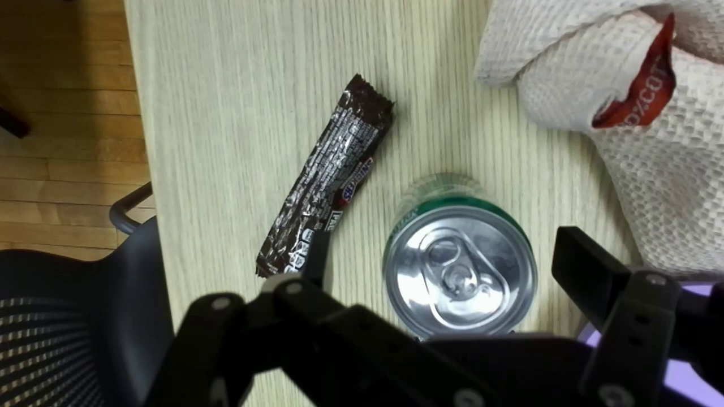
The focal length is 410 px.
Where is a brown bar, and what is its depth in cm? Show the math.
Location: (326, 176)
Edge pixels: (301, 171), (352, 198)
Apparent span = √((352 - 301)² + (198 - 171)²) = 58 px
Physical span ≈ 3.4 cm
Distance = focal length × physical span / apparent span = 410 × 3.4 / 58 = 24.0 cm
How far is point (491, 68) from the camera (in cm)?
18.6
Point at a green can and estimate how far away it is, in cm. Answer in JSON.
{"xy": [461, 277], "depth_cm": 14.8}
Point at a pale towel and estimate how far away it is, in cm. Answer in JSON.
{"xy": [676, 186], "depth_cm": 18.7}
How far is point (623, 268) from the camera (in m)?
0.122
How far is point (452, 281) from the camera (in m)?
0.149
